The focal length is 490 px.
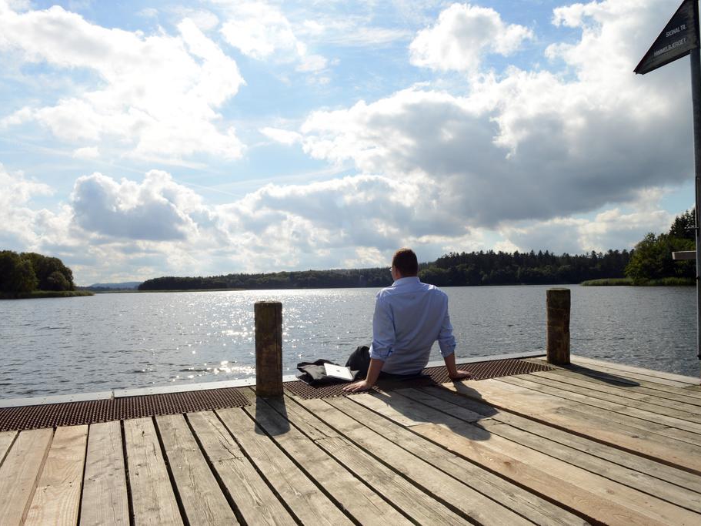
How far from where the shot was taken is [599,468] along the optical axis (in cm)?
303

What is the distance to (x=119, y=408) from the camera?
4.71 meters

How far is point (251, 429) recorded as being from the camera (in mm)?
3997

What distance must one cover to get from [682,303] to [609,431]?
52.6m

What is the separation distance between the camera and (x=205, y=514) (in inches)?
100

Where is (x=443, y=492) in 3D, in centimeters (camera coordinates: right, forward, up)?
(52, 272, -129)

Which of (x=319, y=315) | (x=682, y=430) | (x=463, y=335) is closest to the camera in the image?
(x=682, y=430)

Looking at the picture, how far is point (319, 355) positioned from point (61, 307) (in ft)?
226

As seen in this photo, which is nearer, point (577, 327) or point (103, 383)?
point (103, 383)

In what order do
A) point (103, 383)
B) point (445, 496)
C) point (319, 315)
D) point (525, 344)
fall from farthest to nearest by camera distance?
point (319, 315)
point (525, 344)
point (103, 383)
point (445, 496)

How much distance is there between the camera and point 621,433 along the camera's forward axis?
3690mm

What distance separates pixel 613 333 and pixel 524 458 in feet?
85.8

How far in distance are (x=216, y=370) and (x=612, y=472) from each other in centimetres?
1742

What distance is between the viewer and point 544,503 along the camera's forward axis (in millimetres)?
2590

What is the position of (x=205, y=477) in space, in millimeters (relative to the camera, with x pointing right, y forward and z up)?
(-902, 3017, -1334)

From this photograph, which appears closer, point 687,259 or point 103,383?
point 687,259

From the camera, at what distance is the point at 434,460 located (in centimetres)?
320

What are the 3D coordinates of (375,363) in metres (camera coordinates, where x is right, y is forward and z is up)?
(0.27, 5.20, -1.09)

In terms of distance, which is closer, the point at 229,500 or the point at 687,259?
the point at 229,500

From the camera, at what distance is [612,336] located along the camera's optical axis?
2483cm

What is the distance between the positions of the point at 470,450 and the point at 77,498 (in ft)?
8.11

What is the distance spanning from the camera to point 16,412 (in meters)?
4.59

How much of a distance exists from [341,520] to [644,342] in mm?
24137
